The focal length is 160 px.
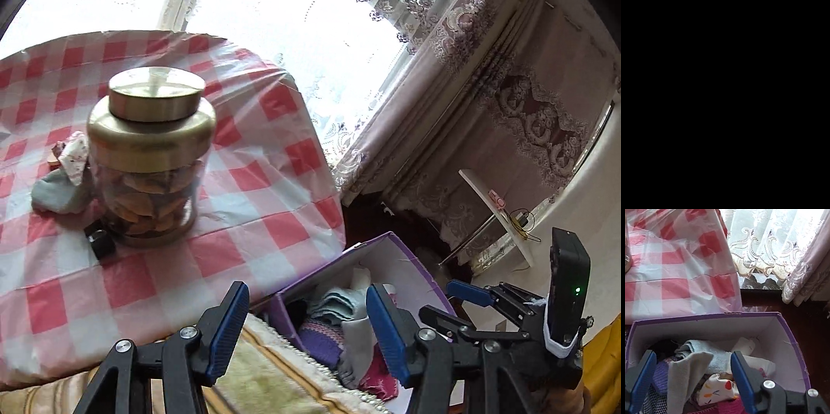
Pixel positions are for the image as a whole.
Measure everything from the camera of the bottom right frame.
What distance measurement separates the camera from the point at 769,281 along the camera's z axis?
51.59 inches

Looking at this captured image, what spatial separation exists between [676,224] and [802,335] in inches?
47.15

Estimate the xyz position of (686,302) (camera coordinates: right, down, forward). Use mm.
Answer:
(-78, -18, 296)

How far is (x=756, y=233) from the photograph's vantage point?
0.88 meters

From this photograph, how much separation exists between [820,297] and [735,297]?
1323 millimetres

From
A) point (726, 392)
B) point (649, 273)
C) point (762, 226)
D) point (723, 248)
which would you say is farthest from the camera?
point (762, 226)

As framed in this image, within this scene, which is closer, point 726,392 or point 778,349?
point 726,392

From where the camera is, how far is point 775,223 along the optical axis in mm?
878

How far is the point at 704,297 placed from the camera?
0.31m

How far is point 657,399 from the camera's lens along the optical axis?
23.2cm

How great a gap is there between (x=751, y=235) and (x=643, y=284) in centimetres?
79.9

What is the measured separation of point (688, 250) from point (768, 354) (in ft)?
1.05

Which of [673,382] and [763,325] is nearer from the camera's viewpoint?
[673,382]

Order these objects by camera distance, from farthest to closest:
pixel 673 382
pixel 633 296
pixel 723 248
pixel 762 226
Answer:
pixel 762 226, pixel 723 248, pixel 633 296, pixel 673 382

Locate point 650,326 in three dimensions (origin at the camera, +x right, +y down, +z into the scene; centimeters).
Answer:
(-13.4, 2.7, 25.3)

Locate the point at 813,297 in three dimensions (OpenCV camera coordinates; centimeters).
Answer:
(79.5, -12.8, 128.6)

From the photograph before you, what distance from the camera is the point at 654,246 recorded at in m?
0.38

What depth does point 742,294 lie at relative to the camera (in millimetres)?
1241

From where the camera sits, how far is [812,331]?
1.26 metres

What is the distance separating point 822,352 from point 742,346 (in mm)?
1178

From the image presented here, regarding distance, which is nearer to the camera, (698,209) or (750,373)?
(750,373)

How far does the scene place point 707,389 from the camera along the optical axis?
0.24 m

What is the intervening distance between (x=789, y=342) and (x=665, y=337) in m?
0.26
